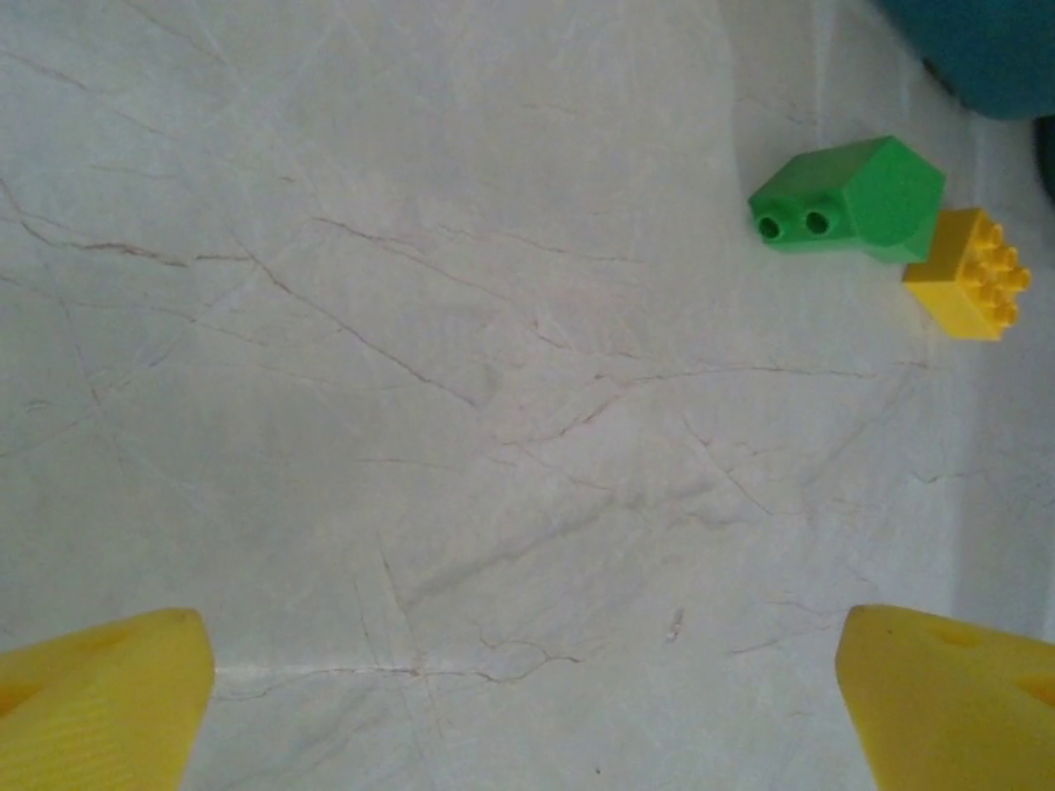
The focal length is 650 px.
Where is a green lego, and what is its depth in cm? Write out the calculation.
Pixel: (866, 196)
Edge pixels: (840, 249), (851, 144)
Span in the image = sqrt((851 - 840)^2 + (249 - 144)^2) = 106 px
True span: about 3.1 cm
Depth = focal length * true span / span in the image = 650 * 3.1 / 106 = 19.0 cm
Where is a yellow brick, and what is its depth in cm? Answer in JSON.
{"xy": [968, 284], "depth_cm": 23.8}
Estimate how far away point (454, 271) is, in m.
0.150
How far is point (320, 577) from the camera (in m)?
0.142
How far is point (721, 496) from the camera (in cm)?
20.9
